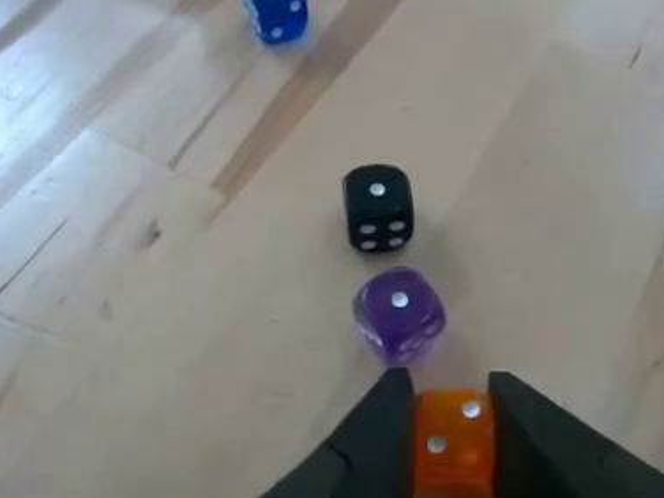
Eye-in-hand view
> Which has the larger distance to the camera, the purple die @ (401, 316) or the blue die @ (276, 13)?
the blue die
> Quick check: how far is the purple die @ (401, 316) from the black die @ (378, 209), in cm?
approx. 2.3 cm
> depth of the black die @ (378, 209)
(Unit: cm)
approx. 11.0 cm
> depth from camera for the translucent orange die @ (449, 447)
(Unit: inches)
approx. 3.6 in
